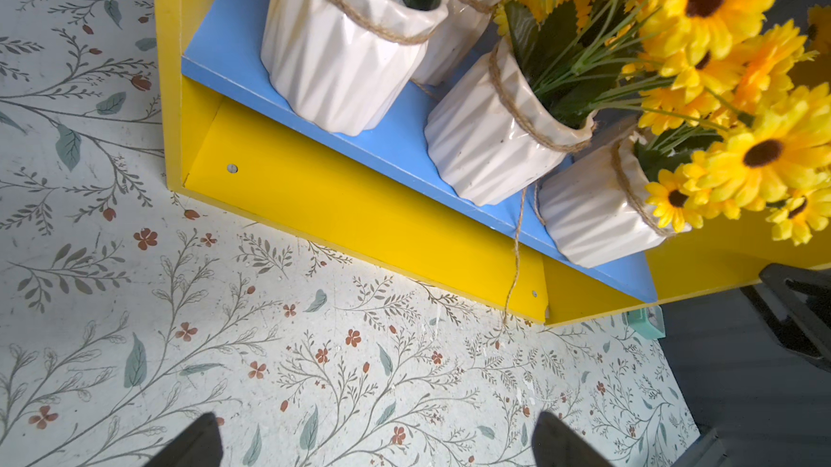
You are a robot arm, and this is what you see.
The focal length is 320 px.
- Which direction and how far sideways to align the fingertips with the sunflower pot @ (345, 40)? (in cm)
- 1.6 cm to the left
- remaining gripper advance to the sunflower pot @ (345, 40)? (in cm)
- 13.5 cm
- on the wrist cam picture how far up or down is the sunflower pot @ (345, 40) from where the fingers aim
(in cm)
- 10.3 cm up
